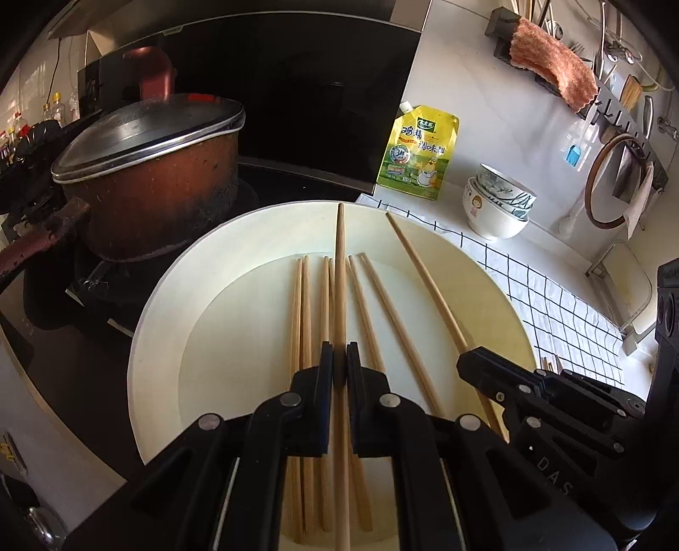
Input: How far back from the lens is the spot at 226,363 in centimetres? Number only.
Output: 17.5
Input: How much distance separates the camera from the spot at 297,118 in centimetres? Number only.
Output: 36.4
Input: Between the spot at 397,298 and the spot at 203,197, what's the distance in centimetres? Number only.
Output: 19.6
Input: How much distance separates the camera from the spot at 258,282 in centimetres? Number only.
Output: 22.8
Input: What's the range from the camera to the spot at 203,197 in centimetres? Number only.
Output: 17.5
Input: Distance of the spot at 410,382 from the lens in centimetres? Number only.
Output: 19.4
